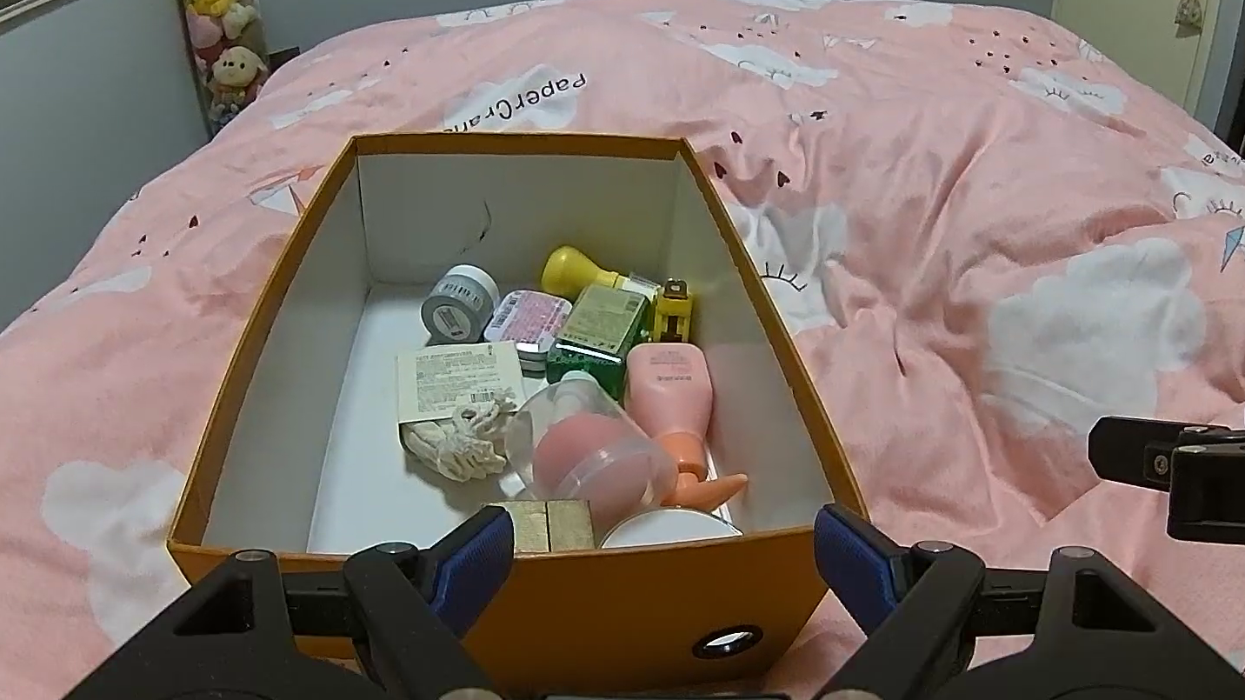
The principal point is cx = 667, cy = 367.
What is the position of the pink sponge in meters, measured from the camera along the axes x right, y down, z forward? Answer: [-0.033, 0.036, 0.275]
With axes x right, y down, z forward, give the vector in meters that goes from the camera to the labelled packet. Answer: [-0.106, 0.009, 0.324]
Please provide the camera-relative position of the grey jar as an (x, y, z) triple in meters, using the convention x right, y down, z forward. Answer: [-0.119, -0.034, 0.360]
